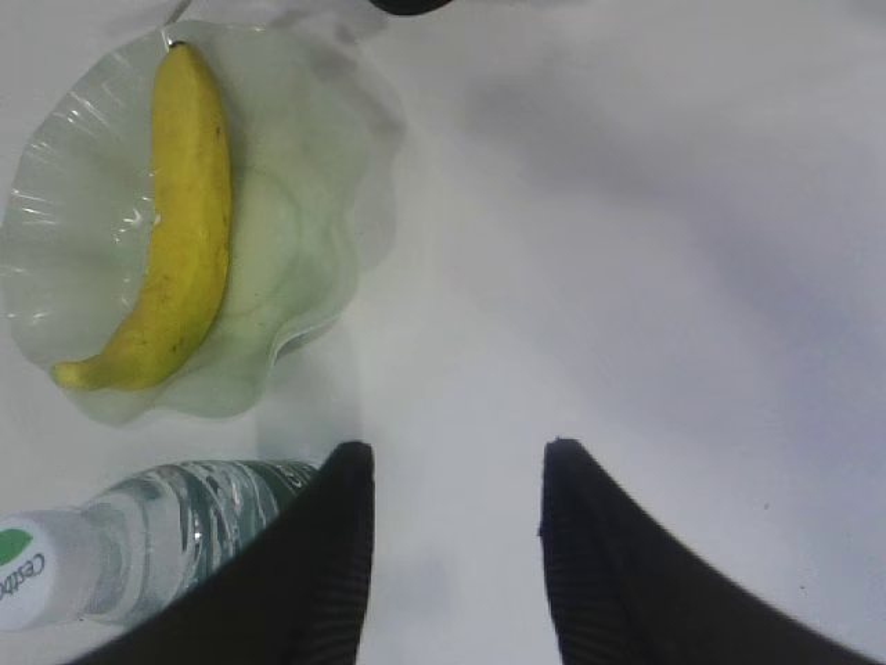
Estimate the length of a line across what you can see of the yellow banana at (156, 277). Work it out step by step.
Actual size ≈ 16.6 cm
Edge pixels: (118, 388), (220, 99)
Apparent size = √((220 - 118)² + (388 - 99)²) = 306 px
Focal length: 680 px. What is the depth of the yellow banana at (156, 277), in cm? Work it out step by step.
Depth = focal length · actual size / apparent size = 680 · 16.6 / 306 = 36.9 cm
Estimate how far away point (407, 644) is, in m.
0.328
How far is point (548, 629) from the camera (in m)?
0.311
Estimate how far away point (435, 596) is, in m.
0.328
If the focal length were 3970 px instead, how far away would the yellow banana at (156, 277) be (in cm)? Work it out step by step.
Depth = focal length · actual size / apparent size = 3970 · 16.6 / 306 = 215.4 cm
